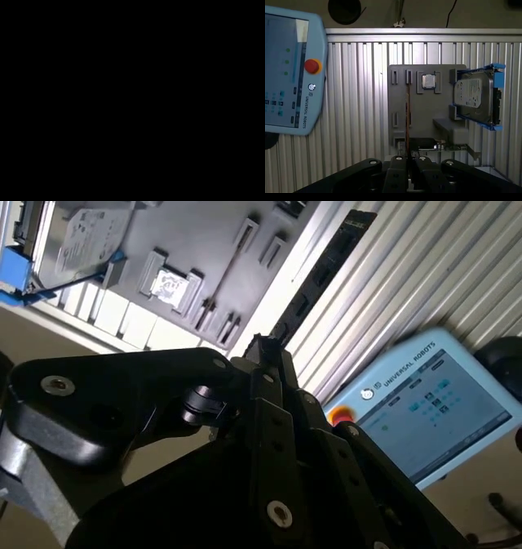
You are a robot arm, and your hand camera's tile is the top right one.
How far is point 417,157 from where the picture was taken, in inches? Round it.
Depth: 5 in.
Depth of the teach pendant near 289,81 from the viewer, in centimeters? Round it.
38 cm, roughly.
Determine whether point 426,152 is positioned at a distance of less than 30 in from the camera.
yes
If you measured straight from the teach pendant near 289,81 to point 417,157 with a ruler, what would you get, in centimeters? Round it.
Best guess: 38 cm.
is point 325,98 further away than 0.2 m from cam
yes
